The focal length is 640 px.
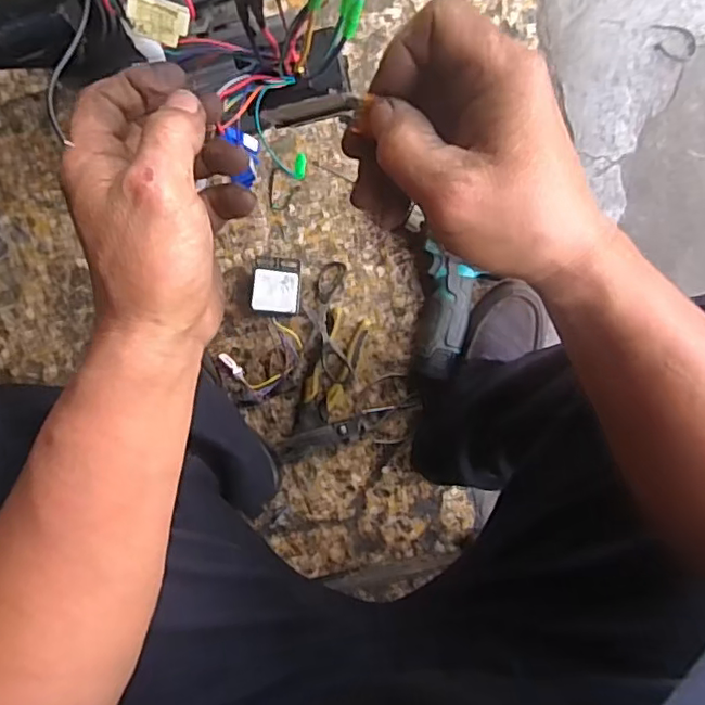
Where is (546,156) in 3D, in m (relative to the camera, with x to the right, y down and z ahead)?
(0.075, -0.075, 0.245)

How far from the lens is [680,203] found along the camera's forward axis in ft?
2.66

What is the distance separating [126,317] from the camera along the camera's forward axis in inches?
10.58

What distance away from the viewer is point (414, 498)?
0.80 meters

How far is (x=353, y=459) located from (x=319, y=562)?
13.9 cm

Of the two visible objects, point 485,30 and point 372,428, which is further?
point 372,428

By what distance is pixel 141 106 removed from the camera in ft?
0.98

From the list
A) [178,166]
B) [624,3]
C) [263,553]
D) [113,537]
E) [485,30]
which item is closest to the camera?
[485,30]

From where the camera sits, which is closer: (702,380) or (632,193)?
(702,380)

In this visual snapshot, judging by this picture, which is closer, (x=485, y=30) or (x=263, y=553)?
(x=485, y=30)

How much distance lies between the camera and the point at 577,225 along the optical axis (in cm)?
26.0

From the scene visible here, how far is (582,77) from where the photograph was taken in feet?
2.55

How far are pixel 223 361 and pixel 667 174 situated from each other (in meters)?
0.60

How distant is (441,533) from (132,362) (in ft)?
2.02

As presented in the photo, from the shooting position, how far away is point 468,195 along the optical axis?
0.795ft

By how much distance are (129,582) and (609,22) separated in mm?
810

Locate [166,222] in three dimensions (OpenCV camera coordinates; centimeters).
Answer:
(-7.6, -5.3, 25.9)

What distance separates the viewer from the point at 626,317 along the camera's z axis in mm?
270

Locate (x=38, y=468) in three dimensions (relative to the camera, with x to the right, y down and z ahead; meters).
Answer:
(-0.138, 0.051, 0.280)

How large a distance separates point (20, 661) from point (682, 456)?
1.010 ft

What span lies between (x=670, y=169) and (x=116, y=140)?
0.74 m

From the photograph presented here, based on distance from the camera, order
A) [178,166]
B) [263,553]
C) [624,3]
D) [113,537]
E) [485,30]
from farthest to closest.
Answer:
1. [624,3]
2. [263,553]
3. [113,537]
4. [178,166]
5. [485,30]

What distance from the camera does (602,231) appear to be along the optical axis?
266mm
